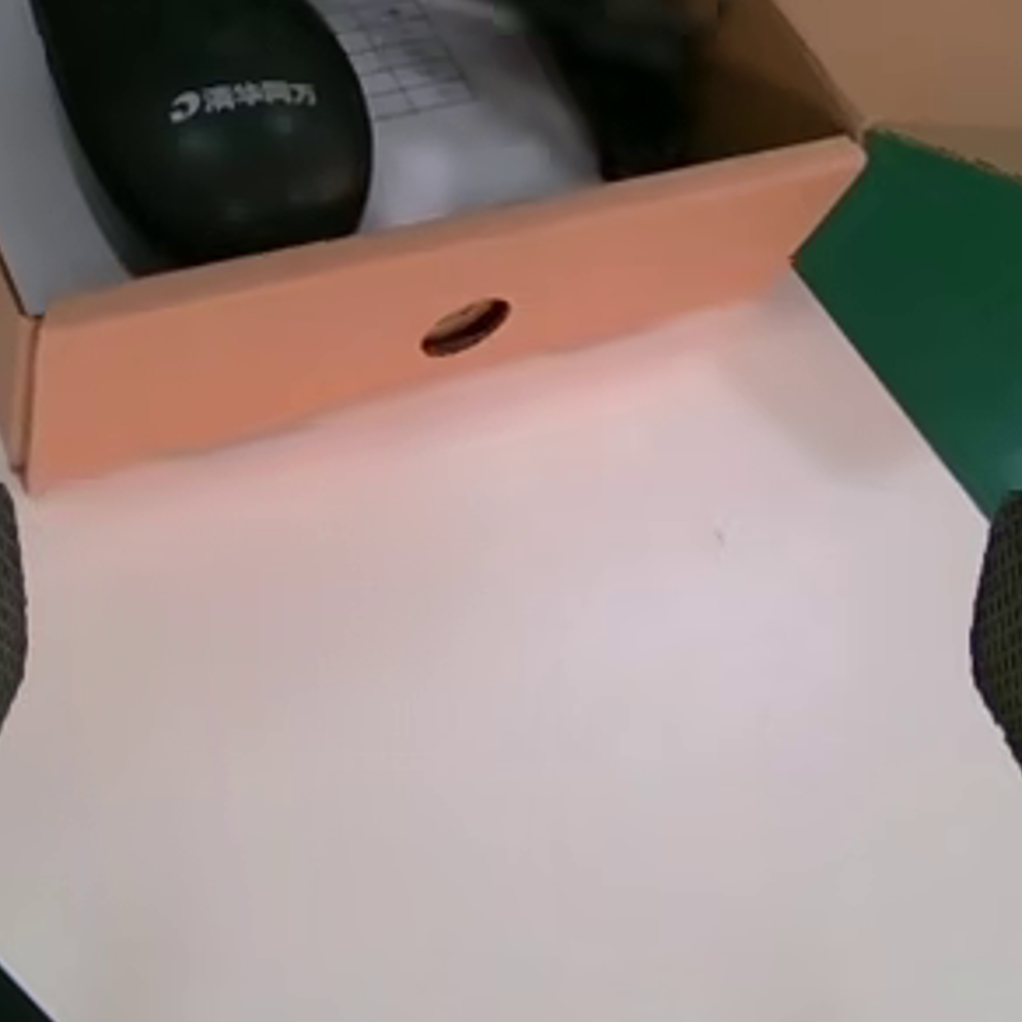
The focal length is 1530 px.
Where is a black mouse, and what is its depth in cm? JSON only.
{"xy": [197, 61], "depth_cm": 29.8}
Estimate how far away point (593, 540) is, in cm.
33.3
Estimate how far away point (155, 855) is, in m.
0.268
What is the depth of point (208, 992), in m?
0.259
